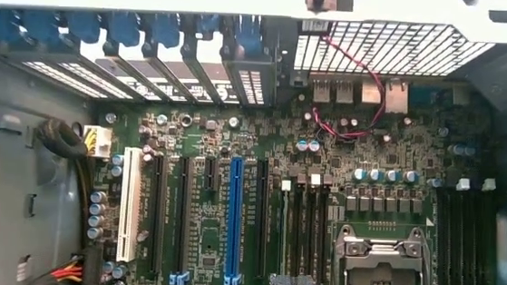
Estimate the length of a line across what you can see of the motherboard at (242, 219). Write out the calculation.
True size ≈ 31.2 cm
Edges: (97, 220), (491, 218)
Size in the image = √((491 − 97)² + (220 − 218)²) = 394 px
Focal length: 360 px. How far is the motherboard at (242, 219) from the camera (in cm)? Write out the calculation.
Depth = focal length × true size / size in the image = 360 × 31.2 / 394 = 28.5 cm
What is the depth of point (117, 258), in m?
0.265
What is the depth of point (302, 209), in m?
0.282
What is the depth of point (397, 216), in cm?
28.4
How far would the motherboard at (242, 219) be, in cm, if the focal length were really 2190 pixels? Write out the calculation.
Depth = focal length × true size / size in the image = 2190 × 31.2 / 394 = 173.4 cm
